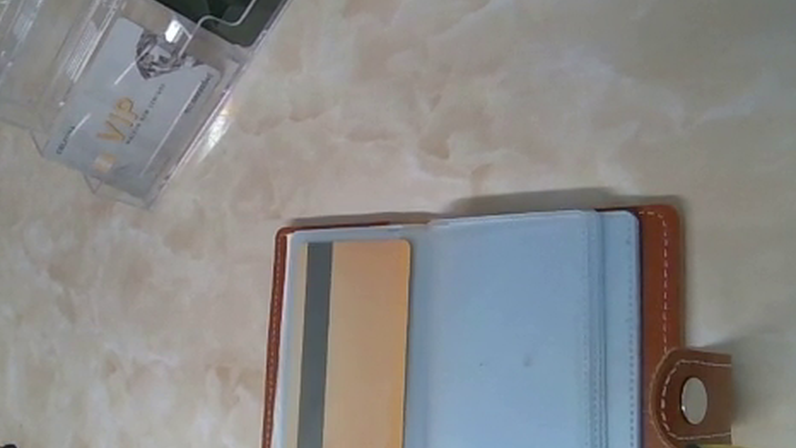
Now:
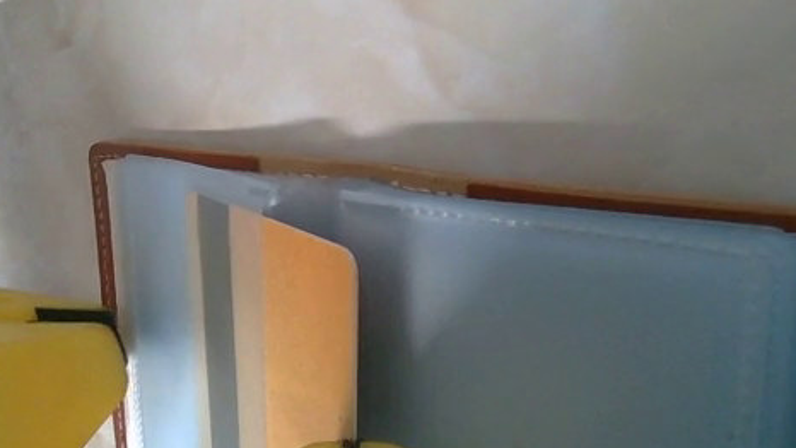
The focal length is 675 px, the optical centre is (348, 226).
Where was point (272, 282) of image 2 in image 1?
[399, 335]
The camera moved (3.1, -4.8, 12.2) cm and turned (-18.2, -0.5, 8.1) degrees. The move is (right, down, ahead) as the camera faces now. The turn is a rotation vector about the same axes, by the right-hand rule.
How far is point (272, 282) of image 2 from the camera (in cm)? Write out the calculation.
In image 1: (399, 335)
Lens distortion: small
With the camera's turn undone = (399, 335) rotated by (18.2, 0.5, -8.1) degrees = (405, 111)
Parallax in y = 111 − 282 = -171 px
Pixels from centre = 111 − 226 = -115 px
Depth = (focal length × move down − pixels from centre × move ahead) / parallax = (675 × (-4.8) − (-115) × 12.2) / (-171) = (-3240 − (-1403)) / (-171) = -1837 / (-171) = 10.7 cm
